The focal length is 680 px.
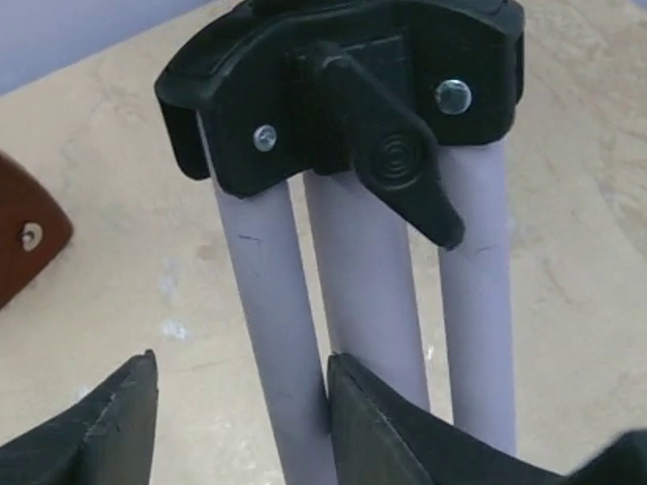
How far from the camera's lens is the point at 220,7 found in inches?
25.37

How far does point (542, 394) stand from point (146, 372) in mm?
314

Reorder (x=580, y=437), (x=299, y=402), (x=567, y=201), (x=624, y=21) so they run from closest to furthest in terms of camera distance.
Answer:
(x=299, y=402) < (x=580, y=437) < (x=567, y=201) < (x=624, y=21)

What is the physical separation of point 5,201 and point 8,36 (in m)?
0.25

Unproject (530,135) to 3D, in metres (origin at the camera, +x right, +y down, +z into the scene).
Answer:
(0.146, -0.077, 0.503)

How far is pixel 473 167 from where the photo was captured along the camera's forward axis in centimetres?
12.3

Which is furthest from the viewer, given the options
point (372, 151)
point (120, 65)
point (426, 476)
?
point (120, 65)

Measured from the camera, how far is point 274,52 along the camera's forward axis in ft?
0.36

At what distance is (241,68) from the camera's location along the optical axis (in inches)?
4.25

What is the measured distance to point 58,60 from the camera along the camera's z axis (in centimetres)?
63.2

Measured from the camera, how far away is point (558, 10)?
1.909 feet

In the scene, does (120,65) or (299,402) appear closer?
(299,402)

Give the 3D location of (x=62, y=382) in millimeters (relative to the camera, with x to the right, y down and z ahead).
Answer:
(-167, 89, 424)

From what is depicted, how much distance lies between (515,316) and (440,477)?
358mm

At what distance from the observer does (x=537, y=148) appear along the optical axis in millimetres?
495

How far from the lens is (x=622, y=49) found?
545 mm

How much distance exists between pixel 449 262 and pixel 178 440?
0.31 m

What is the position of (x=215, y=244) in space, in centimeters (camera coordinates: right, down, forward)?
(-7.7, 0.1, 47.6)

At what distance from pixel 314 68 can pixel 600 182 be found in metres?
0.41

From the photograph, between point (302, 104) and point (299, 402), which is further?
point (299, 402)

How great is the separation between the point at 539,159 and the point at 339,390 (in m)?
0.40

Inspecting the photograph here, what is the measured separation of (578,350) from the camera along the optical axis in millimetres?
404

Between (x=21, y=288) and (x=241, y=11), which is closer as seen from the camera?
(x=241, y=11)
